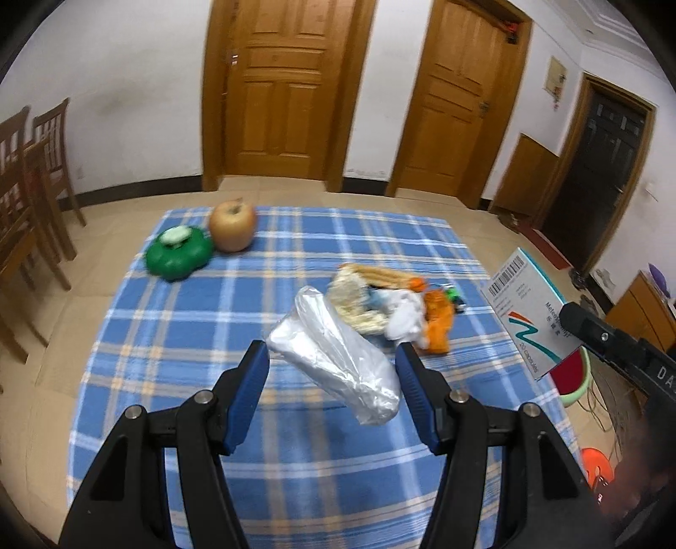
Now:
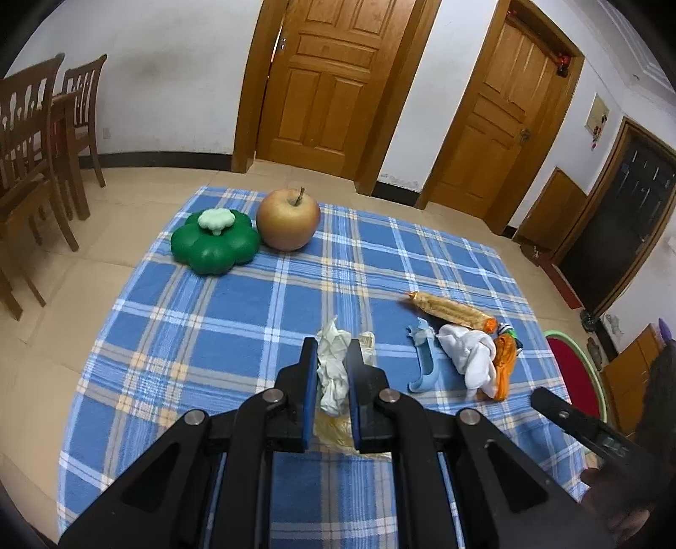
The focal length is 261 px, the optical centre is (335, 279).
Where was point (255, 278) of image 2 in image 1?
[210, 276]
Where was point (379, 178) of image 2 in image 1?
[345, 174]
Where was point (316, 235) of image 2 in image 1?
[259, 234]
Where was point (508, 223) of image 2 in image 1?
[481, 195]
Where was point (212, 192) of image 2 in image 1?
[176, 214]
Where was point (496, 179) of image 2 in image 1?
[463, 155]
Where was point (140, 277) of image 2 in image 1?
[124, 291]
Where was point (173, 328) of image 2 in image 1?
[150, 323]
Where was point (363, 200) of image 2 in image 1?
[332, 197]
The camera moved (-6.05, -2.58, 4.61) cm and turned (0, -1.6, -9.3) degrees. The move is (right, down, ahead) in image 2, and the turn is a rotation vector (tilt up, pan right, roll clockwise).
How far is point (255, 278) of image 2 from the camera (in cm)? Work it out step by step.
Match in image 1: (210, 276)
Lens distortion: too large to triangulate
Estimated depth ≈ 24.7 cm
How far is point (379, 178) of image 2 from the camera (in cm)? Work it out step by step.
Match in image 1: (345, 174)
Lens distortion: too large to triangulate
Estimated depth ≈ 169.2 cm
